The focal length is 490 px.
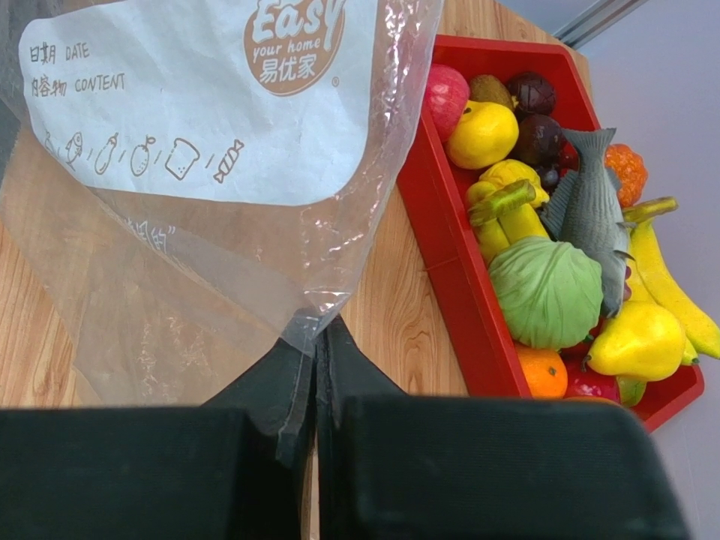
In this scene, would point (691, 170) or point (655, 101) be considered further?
point (655, 101)

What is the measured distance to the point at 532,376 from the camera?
441mm

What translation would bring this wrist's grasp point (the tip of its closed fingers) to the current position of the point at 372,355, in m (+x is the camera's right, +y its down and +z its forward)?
(0.025, 0.061, 0.290)

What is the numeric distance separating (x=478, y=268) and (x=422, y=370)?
112 mm

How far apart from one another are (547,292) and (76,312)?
14.15 inches

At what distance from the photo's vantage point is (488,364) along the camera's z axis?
448 millimetres

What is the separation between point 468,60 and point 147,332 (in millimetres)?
431

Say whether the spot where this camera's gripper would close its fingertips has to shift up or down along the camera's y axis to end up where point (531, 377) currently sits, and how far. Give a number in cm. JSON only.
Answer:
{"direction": "down", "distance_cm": 7.8}

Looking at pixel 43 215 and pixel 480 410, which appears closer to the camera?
pixel 480 410

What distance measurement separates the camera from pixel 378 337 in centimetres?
44.7

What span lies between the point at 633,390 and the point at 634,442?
21.74 inches

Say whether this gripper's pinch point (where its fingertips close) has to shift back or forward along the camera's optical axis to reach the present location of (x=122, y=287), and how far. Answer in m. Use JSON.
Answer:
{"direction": "forward", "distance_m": 0.174}

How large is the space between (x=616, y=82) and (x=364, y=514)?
2.734 ft

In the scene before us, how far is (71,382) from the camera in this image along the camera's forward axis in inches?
11.88

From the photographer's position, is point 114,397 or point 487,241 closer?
point 114,397

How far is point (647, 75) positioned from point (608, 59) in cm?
7.0

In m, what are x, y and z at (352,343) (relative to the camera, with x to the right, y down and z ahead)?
(-0.002, 0.018, 0.119)

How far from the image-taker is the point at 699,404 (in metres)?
0.576

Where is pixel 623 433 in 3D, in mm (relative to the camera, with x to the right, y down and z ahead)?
(18, 11, 35)

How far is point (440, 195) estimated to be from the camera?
17.29 inches

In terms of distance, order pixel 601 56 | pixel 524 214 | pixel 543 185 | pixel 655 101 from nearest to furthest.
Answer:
pixel 524 214 < pixel 543 185 < pixel 655 101 < pixel 601 56

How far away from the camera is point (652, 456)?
3.5 cm

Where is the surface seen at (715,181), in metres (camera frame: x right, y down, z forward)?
(0.415, -0.104, 0.604)

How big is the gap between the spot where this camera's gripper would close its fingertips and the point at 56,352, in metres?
0.243

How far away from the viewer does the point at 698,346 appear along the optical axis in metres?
0.476

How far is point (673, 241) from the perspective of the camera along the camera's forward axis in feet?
2.060

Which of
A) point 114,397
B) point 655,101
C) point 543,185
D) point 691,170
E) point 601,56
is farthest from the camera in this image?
point 601,56
